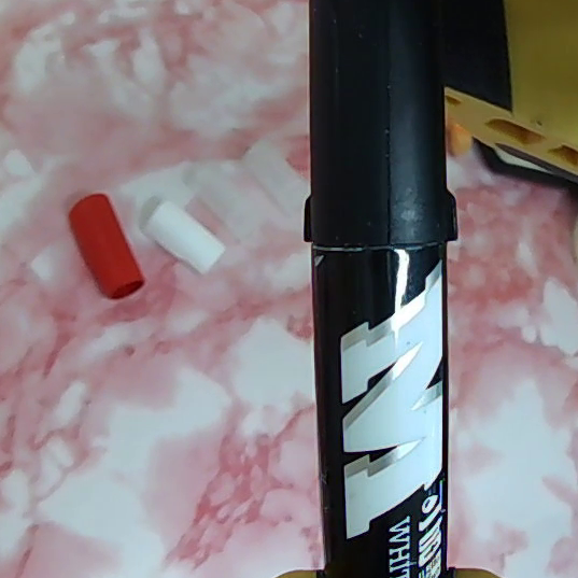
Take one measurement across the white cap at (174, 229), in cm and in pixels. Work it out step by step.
Actual span ≈ 3.3 cm
Edges: (150, 210), (217, 263)
Span in pixels = sqrt((217 - 150)^2 + (263 - 210)^2) = 85 px
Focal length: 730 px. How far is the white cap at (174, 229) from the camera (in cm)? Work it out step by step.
Distance from the camera = focal length * actual span / span in pixels = 730 * 3.3 / 85 = 28.3 cm
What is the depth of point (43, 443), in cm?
21.2
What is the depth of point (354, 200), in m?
0.07
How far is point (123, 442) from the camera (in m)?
0.23
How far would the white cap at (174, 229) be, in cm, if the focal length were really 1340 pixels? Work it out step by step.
Distance from the camera = focal length * actual span / span in pixels = 1340 * 3.3 / 85 = 52.0 cm
